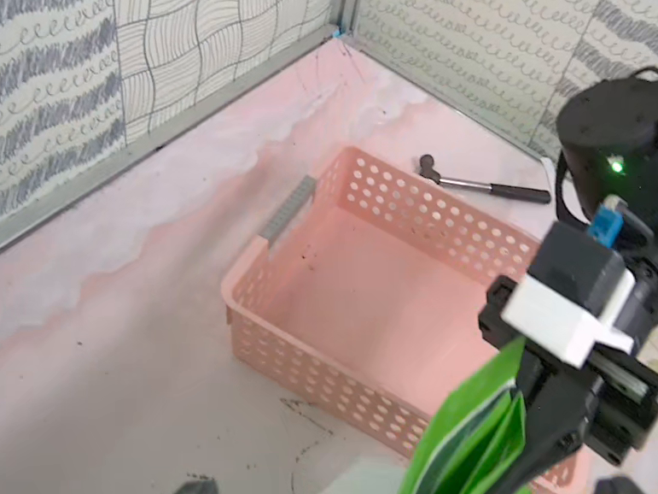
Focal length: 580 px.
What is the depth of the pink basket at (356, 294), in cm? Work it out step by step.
True span ≈ 22.4 cm
Opposite edges: (310, 401), (434, 185)
Span in the image = √((434 − 310)² + (401 − 185)²) = 249 px
Depth = focal length × true span ÷ span in the image = 580 × 22.4 ÷ 249 = 52.2 cm
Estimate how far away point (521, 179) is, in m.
0.735
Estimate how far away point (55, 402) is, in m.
0.428
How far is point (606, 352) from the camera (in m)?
0.282
